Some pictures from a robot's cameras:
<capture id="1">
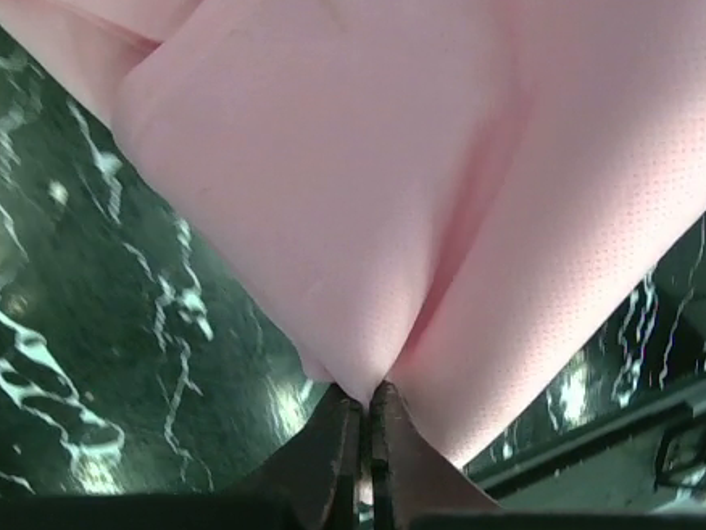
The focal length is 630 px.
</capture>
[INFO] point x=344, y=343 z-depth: 137 mm
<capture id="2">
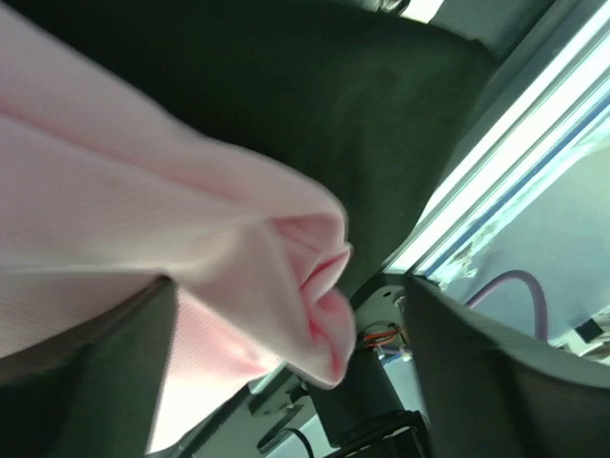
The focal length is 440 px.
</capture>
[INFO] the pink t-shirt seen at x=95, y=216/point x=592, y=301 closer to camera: the pink t-shirt seen at x=95, y=216
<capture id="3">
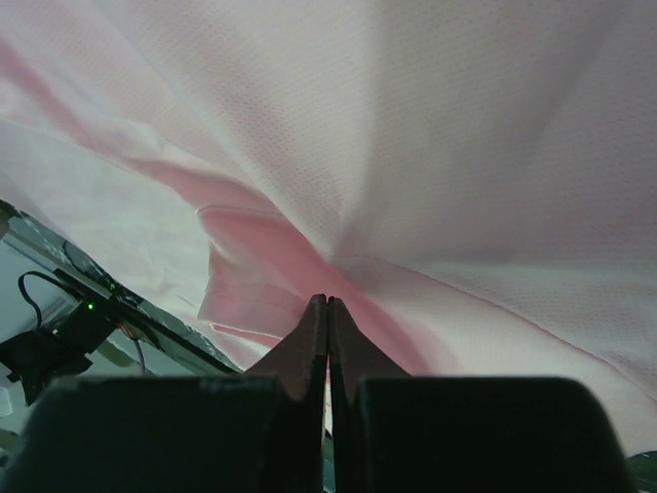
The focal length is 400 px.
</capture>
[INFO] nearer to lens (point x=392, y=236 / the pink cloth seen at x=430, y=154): the pink cloth seen at x=430, y=154
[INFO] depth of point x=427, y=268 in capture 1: 142 mm
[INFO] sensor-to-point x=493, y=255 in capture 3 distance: 120 mm
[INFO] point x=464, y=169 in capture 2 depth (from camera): 243 mm
